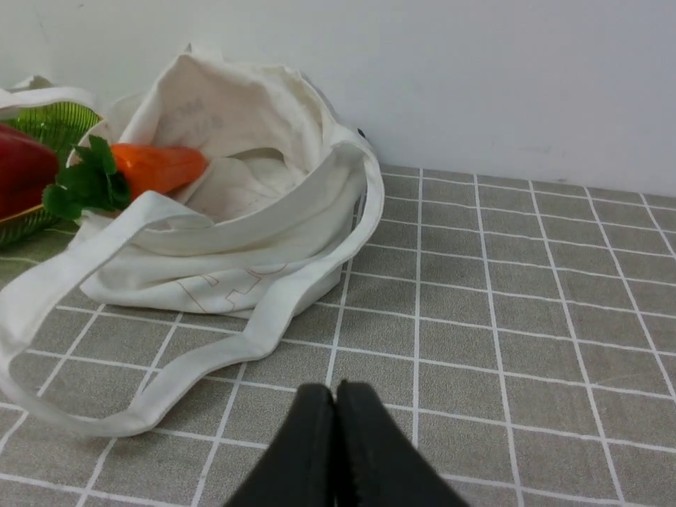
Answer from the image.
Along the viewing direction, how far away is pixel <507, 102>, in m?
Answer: It's about 0.549 m away.
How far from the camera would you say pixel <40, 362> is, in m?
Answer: Looks like 0.342 m.
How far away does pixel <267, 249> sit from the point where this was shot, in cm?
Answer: Roughly 40.6 cm.
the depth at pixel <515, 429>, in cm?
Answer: Around 34.7 cm.
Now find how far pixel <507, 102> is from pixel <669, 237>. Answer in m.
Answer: It comes to 0.171 m.
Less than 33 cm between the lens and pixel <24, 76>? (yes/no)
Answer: no
